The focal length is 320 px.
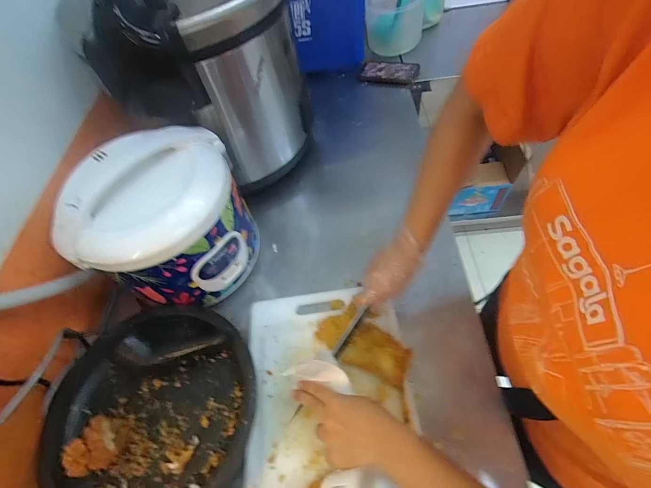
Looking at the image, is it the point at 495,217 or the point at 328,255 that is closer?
the point at 328,255

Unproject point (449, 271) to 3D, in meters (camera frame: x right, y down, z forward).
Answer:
(0.217, 0.047, 0.559)

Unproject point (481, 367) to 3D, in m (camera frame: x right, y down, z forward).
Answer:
(0.235, 0.187, 0.482)

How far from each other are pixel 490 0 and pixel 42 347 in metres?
1.433

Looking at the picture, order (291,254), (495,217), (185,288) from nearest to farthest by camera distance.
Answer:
(185,288)
(291,254)
(495,217)

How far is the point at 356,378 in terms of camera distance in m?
0.477

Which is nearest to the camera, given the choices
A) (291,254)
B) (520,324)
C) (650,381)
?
(650,381)

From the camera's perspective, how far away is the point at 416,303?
54.2 cm

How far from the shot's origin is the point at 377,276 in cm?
47.3

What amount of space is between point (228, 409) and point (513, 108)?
494 millimetres

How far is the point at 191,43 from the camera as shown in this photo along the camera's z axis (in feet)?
1.457

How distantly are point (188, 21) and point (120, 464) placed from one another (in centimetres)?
60.2

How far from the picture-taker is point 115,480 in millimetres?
418

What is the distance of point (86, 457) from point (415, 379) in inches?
17.63

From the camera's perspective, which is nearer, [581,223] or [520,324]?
[581,223]

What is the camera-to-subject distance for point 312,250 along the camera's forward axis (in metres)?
0.631

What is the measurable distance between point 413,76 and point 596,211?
79.4cm

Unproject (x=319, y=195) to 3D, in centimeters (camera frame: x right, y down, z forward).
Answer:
(-1.3, -10.8, 70.7)

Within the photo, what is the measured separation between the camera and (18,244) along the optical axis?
1.511ft

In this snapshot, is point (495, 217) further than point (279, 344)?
Yes

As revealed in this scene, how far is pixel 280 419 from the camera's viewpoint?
465mm

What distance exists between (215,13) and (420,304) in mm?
536

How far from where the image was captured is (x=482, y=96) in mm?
305
